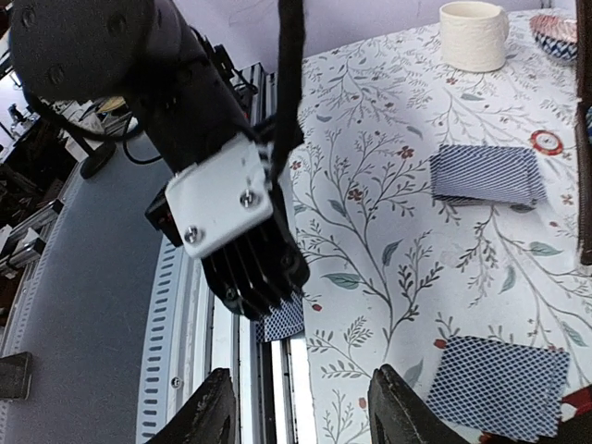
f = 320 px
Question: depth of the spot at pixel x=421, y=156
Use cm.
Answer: 31.2

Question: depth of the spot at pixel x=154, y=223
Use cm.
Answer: 16.3

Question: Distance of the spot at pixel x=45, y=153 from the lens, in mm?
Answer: 2645

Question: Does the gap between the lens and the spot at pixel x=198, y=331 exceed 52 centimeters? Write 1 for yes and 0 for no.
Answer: 0

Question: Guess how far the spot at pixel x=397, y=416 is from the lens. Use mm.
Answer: 66

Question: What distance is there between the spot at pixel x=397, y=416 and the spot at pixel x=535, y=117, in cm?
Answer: 37.7

